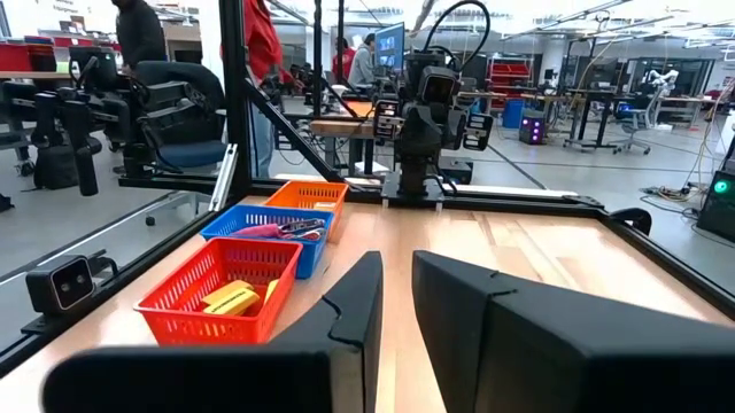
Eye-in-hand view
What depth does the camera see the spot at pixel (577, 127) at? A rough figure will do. Approx. 5.5 m
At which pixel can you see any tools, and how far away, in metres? (270, 230), 0.5 m
